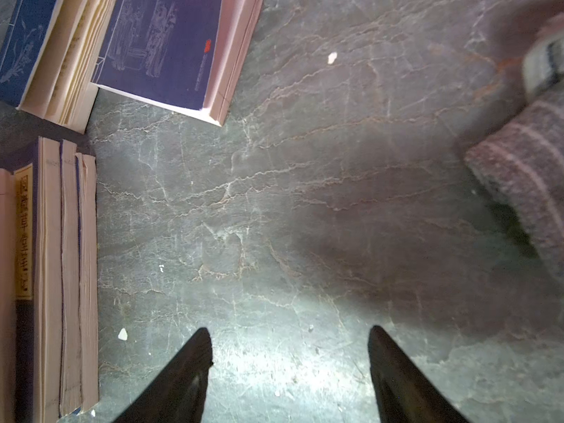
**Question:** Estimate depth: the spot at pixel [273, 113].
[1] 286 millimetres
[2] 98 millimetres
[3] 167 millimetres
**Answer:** 3

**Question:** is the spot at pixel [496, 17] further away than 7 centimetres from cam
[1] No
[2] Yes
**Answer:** 2

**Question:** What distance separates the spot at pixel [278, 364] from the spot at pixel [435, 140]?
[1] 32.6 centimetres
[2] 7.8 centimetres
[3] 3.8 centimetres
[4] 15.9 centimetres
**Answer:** 4

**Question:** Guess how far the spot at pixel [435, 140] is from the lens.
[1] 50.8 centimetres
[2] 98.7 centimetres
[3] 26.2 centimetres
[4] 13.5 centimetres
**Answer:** 4

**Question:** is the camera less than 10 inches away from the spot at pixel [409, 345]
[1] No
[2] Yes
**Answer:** 2

